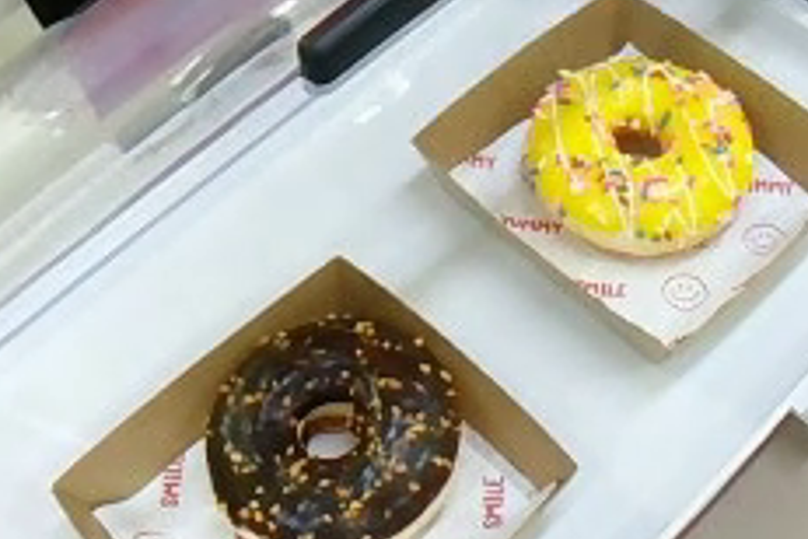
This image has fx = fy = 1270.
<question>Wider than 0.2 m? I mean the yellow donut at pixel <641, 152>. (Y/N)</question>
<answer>N</answer>
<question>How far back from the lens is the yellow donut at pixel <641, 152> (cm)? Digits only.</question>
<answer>51.9</answer>
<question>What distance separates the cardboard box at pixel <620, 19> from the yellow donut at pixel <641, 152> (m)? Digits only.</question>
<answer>0.077</answer>
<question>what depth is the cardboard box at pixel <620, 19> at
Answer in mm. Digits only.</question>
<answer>561</answer>
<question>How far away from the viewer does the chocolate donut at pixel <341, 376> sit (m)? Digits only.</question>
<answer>0.463</answer>
